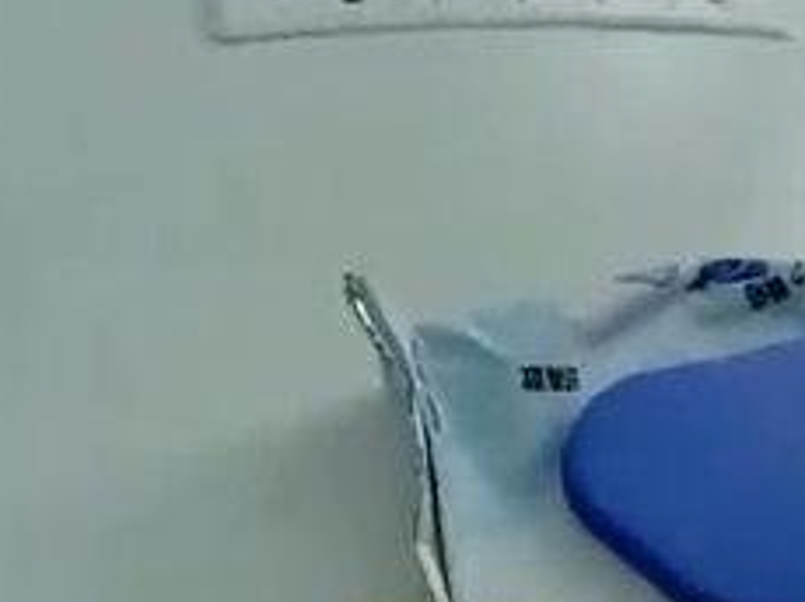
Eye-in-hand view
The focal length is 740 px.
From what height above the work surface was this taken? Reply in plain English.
The camera is at 14.3 centimeters.
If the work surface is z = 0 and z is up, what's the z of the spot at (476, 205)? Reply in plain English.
It's 0.0 centimeters up.
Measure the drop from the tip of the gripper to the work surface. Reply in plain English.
The drop is 1.7 centimeters.
